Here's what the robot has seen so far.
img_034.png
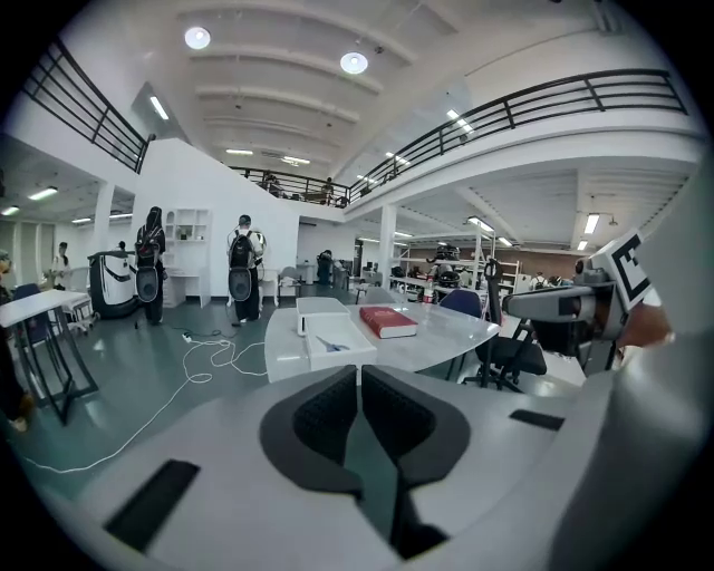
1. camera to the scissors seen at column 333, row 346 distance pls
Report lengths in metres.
0.52 m
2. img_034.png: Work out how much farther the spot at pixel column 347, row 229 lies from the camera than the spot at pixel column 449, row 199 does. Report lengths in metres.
3.32 m
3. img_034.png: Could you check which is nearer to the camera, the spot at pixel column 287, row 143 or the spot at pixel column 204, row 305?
the spot at pixel column 204, row 305
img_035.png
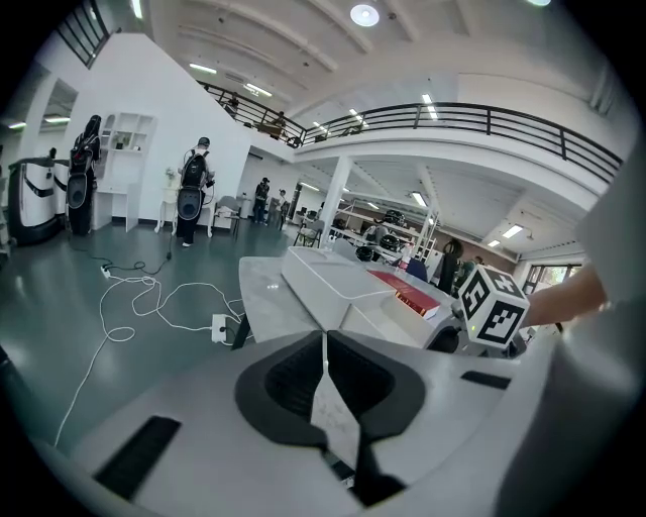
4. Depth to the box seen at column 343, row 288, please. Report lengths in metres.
0.28 m
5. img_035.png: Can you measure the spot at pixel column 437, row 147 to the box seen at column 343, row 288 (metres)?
2.88 m
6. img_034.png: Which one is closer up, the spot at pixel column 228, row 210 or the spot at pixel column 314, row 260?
the spot at pixel column 228, row 210
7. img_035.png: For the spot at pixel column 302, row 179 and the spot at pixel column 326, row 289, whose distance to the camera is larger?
the spot at pixel column 302, row 179
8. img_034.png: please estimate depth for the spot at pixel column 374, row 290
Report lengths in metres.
1.51 m
